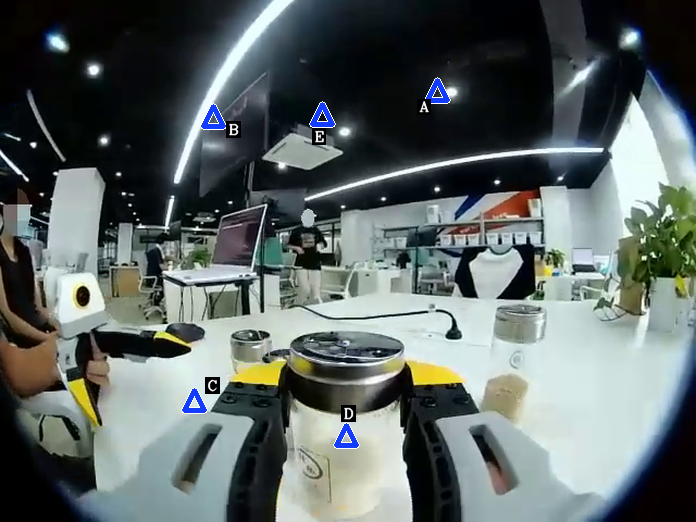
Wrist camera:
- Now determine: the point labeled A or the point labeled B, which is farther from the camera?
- The point labeled B.
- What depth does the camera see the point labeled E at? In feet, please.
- Around 9.0 feet.
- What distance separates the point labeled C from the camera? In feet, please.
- Around 0.6 feet.
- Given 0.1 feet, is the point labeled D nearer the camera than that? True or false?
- False.
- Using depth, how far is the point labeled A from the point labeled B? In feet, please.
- Around 9.9 feet.
